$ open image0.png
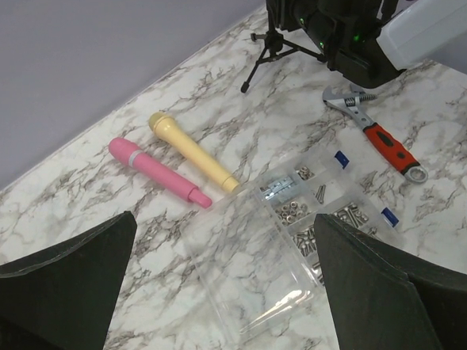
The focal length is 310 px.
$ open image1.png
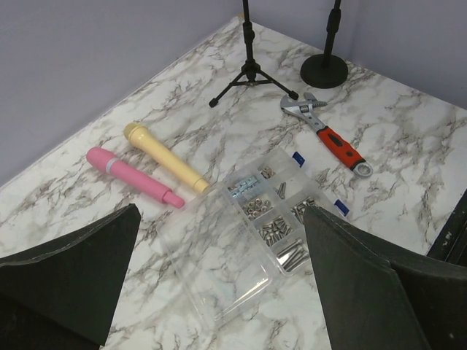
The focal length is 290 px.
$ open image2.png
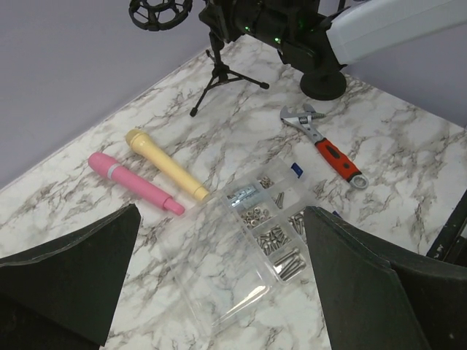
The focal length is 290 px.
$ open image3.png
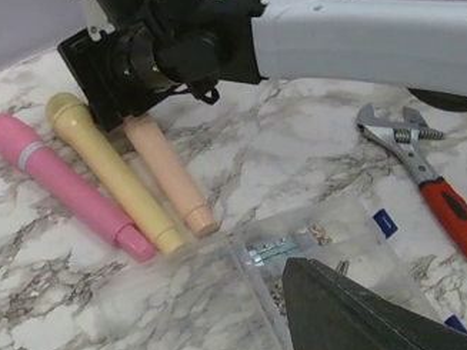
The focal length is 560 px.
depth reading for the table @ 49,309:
19.5 inches
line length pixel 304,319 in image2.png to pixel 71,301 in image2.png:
16.6 inches
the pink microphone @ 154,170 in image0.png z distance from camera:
21.6 inches
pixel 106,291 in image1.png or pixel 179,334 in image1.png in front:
pixel 106,291 in image1.png
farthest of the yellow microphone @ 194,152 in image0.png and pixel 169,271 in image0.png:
the yellow microphone @ 194,152 in image0.png
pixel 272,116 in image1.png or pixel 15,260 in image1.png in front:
pixel 15,260 in image1.png
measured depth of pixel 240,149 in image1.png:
23.3 inches
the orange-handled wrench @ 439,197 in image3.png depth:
24.4 inches
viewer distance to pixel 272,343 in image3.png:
19.8 inches
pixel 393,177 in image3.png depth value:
25.5 inches
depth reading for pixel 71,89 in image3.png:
26.7 inches
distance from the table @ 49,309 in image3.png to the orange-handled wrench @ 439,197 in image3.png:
16.3 inches
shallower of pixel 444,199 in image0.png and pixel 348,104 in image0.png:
pixel 444,199 in image0.png
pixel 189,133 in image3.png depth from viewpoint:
25.8 inches
